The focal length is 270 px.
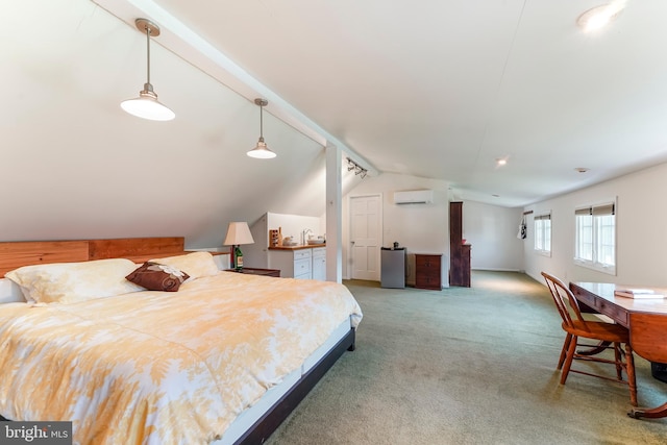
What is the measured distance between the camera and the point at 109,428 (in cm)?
106

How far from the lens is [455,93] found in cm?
210

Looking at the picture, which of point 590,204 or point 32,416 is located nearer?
point 32,416

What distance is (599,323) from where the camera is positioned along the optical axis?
2.40 metres

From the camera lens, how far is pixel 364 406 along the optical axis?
2.01m

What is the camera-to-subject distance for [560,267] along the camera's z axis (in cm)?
546

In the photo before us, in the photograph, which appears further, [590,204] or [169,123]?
[590,204]

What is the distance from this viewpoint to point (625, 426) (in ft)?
5.86

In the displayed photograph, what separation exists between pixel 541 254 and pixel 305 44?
729cm

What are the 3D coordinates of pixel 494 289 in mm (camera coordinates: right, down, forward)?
(3405, 1410, 5793)

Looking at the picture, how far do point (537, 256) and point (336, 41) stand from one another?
7521 mm

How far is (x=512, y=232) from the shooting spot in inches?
329

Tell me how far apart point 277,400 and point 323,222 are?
17.5 feet

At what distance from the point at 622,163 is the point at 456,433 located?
3294 millimetres

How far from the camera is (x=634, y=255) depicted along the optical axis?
3277mm

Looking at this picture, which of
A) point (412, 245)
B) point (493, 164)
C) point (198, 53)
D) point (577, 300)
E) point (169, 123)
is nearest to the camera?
point (198, 53)

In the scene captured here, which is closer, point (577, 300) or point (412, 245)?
point (577, 300)

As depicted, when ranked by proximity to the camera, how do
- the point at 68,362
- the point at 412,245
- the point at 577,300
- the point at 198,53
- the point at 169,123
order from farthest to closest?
the point at 412,245
the point at 577,300
the point at 169,123
the point at 198,53
the point at 68,362

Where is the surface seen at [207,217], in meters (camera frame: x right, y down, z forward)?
(-1.77, -0.07, 3.86)

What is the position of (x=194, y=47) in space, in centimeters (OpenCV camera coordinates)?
(-91, -114, 178)

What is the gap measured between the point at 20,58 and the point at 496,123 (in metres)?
3.37

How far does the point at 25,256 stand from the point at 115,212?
746 millimetres

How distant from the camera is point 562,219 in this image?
5.43 m
